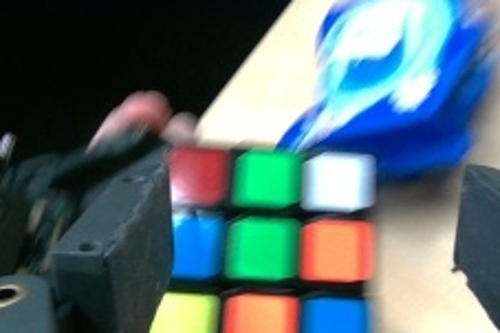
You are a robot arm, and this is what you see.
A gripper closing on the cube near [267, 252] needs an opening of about 1 inch.
